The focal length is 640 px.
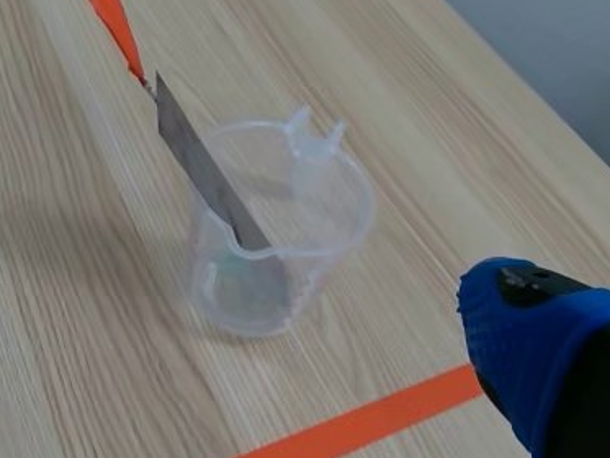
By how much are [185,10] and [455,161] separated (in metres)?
0.253

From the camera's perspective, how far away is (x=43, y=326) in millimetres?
323

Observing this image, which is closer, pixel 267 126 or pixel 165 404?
pixel 165 404

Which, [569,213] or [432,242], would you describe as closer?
[432,242]

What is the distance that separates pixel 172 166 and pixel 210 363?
0.481 ft

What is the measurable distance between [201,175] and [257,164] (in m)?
0.060

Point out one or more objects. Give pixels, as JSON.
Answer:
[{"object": "orange-handled blade", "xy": [197, 169]}]

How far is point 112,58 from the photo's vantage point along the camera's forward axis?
47.5 cm

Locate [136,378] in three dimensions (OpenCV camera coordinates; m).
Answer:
(-0.086, 0.076, 0.319)

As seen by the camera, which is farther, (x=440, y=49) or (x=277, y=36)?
(x=440, y=49)

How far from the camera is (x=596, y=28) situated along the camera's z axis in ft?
2.826

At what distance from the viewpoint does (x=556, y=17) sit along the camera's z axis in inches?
33.92

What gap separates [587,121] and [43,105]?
0.786 metres

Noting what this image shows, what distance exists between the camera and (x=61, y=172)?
39.3 cm

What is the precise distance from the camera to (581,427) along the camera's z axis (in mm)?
88

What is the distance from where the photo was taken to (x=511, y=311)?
10.1 centimetres

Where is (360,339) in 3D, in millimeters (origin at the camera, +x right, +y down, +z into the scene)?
(32, 64, 372)

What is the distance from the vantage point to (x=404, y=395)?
35.5 centimetres
